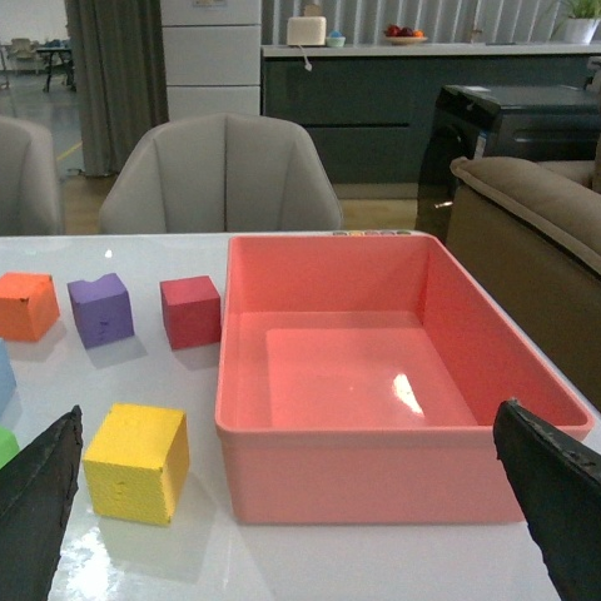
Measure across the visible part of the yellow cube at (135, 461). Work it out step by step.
Actual size: about 8.7 cm
Endpoints: (126, 520), (145, 405)
Size in pixels = sqrt((145 - 126)^2 + (520 - 405)^2) = 117 px
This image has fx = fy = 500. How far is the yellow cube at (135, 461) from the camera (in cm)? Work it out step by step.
Distance = focal length * actual size / size in pixels = 500 * 8.7 / 117 = 37.2 cm
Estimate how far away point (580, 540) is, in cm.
7.8
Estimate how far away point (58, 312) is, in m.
0.638
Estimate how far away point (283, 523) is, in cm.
37.7
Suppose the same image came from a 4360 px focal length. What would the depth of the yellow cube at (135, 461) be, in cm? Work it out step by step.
Distance = focal length * actual size / size in pixels = 4360 * 8.7 / 117 = 324.2 cm
